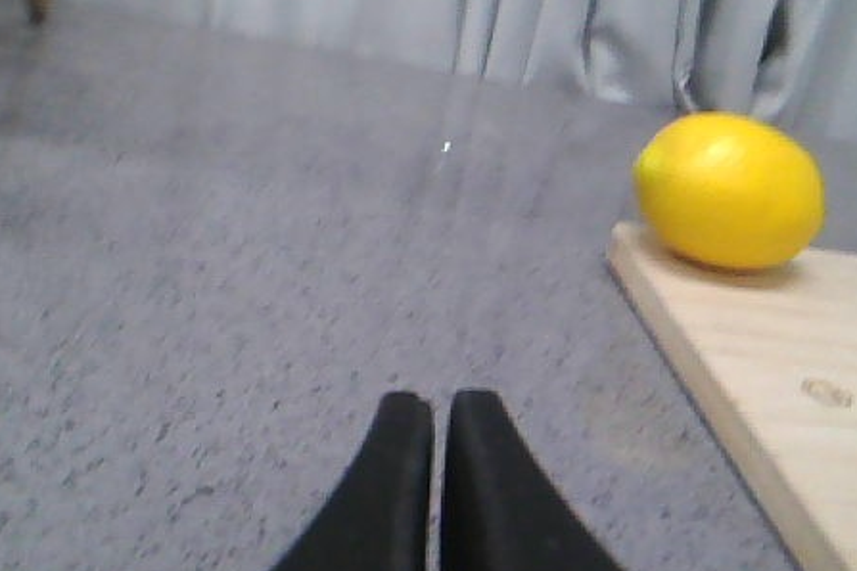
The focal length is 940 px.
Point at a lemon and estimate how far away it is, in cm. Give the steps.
Location: (729, 188)
Edges: (637, 191), (823, 191)
Size in the image = 823 - 637 = 186 px
True size: about 7.7 cm
Depth = focal length * true size / size in the image = 940 * 7.7 / 186 = 38.9 cm
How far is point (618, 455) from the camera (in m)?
0.30
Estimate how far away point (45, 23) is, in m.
0.66
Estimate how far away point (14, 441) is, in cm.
25.7
